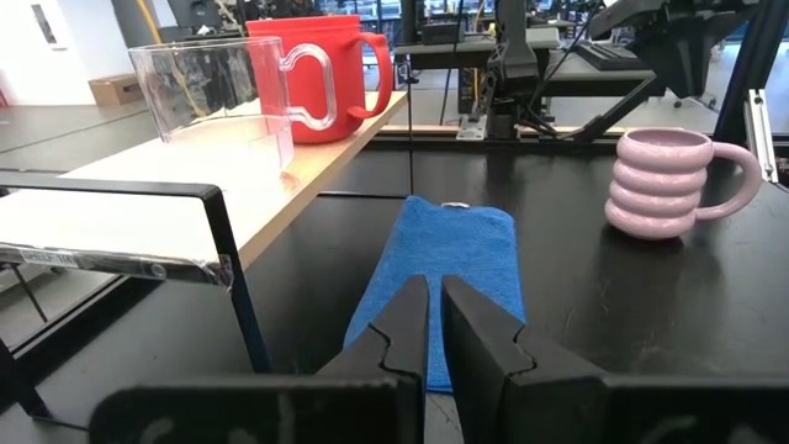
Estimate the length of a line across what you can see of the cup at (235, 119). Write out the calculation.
True size ≈ 6.9 cm
Edges: (228, 40), (242, 184)
Apparent size = √((242 - 228)² + (184 - 40)²) = 145 px
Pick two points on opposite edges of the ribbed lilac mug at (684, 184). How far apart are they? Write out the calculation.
True size ≈ 10.9 cm
Edges: (674, 236), (695, 133)
Apparent size = √((695 - 674)² + (236 - 133)²) = 105 px
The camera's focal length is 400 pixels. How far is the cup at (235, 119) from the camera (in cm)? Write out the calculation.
Distance = focal length × true size / apparent size = 400 × 6.9 / 145 = 19.0 cm
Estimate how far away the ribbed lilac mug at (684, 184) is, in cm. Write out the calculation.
Distance = focal length × true size / apparent size = 400 × 10.9 / 105 = 41.5 cm
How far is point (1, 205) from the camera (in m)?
0.24
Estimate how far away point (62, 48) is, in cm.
470.2
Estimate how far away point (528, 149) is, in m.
0.72
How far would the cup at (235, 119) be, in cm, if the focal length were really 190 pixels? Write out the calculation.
Distance = focal length × true size / apparent size = 190 × 6.9 / 145 = 9.0 cm
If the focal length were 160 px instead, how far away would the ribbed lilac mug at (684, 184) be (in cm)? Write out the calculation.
Distance = focal length × true size / apparent size = 160 × 10.9 / 105 = 16.6 cm
